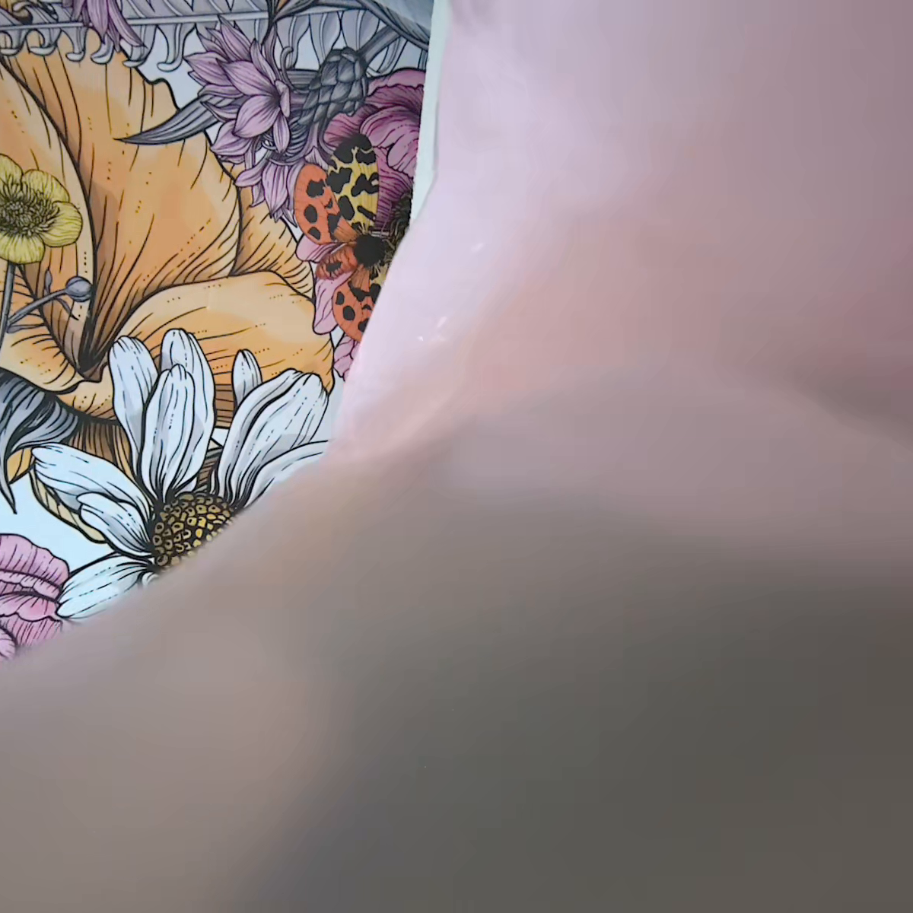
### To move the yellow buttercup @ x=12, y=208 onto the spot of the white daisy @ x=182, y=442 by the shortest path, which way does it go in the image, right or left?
right

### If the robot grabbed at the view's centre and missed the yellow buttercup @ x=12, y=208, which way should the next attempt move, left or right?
left

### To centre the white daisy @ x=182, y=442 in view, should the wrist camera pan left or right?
left

